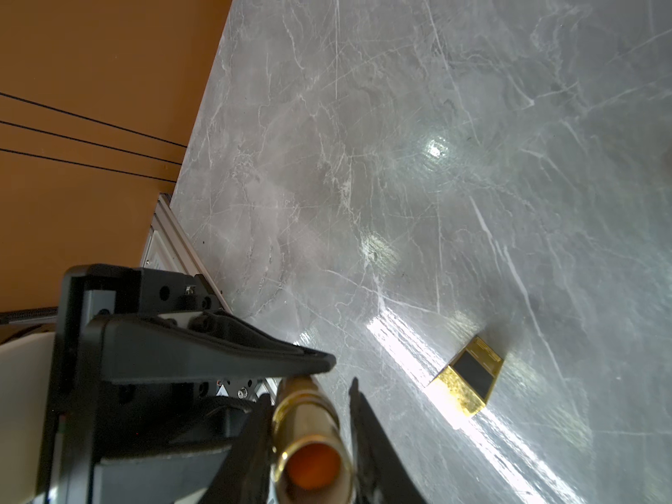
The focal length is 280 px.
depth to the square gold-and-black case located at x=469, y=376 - 16.1 centimeters.
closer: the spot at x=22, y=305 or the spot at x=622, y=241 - The spot at x=622, y=241.
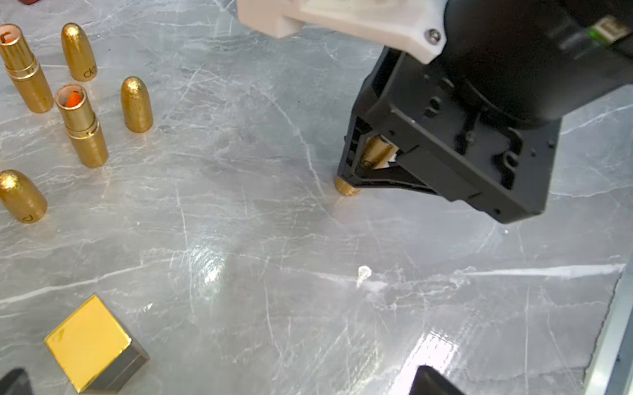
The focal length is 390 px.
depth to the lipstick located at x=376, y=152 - 22.1 centimeters.
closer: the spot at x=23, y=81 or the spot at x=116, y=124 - The spot at x=23, y=81.
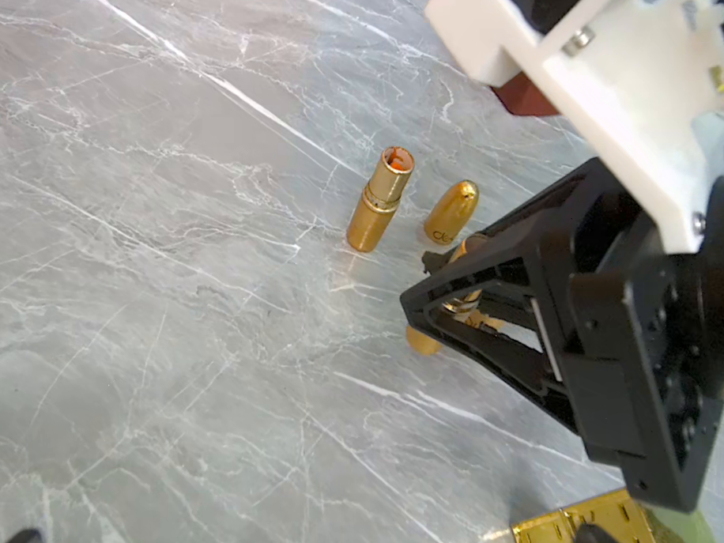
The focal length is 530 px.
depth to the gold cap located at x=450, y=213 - 29.1 centimeters.
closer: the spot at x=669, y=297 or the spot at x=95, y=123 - The spot at x=669, y=297.
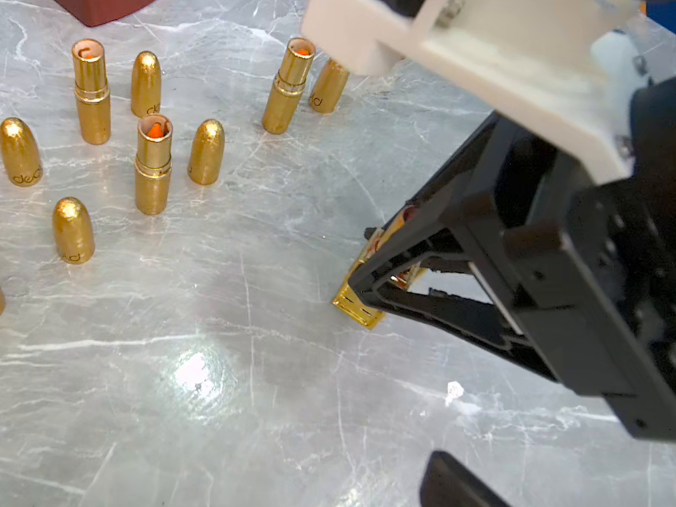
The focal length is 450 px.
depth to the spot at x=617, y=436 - 28.3 centimeters.
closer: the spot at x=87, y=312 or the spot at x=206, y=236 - The spot at x=87, y=312.
